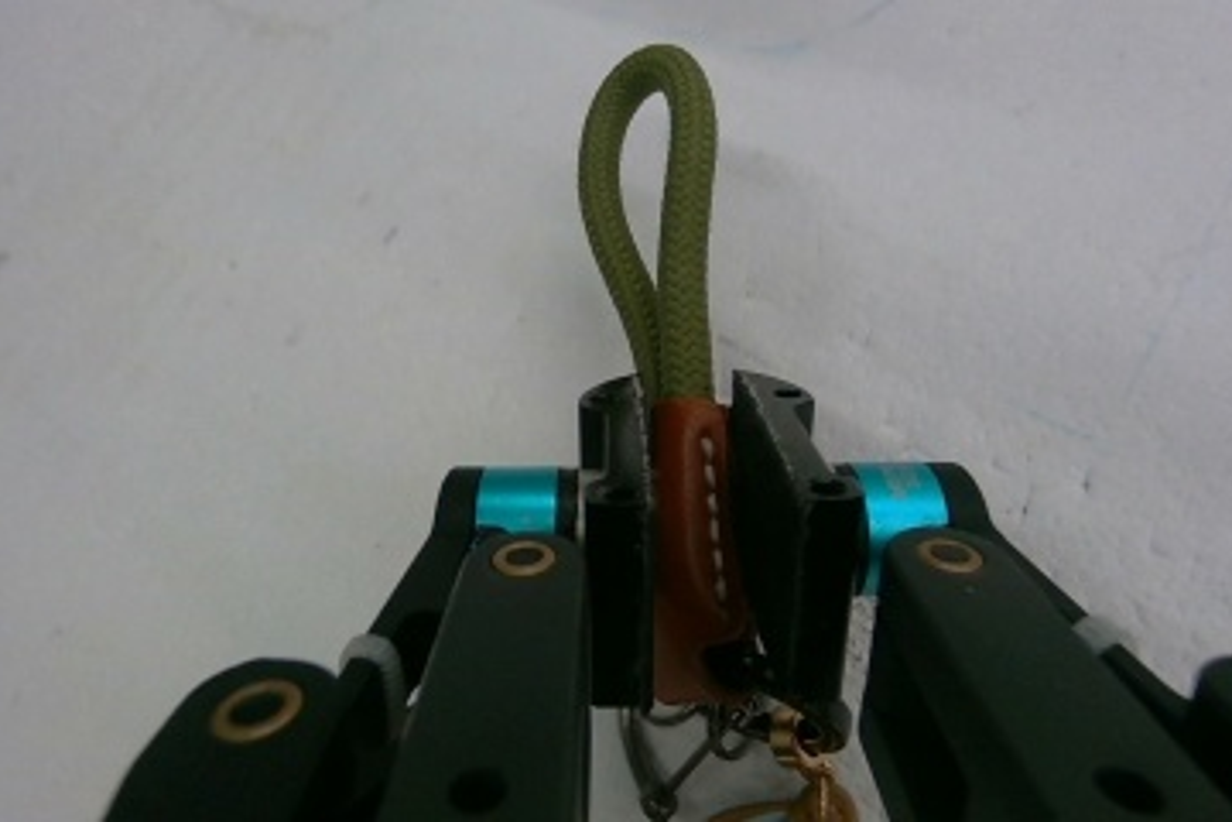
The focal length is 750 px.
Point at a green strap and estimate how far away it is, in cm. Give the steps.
Position in the image: (665, 364)
Edge pixels: (646, 49), (646, 395)
Span in pixels = 395 − 49 = 346 px
Actual span ≈ 5.5 cm
Distance from the camera = focal length × actual span / span in pixels = 750 × 5.5 / 346 = 11.9 cm
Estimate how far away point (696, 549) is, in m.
0.094
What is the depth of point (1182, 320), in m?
0.125
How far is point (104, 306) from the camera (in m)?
0.190
